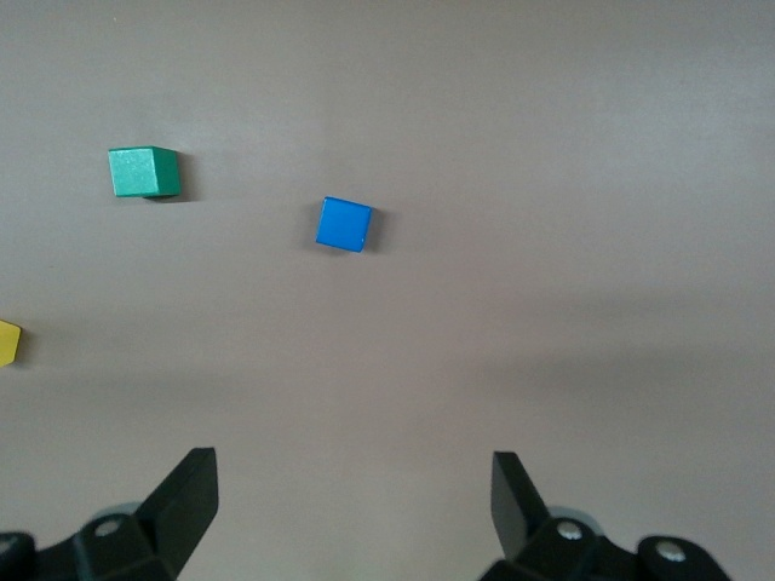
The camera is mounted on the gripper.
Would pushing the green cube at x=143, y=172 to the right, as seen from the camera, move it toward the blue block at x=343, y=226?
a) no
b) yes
b
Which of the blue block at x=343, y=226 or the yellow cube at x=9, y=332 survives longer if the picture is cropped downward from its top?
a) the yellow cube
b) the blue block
a
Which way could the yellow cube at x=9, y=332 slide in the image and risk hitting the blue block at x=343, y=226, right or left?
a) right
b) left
a
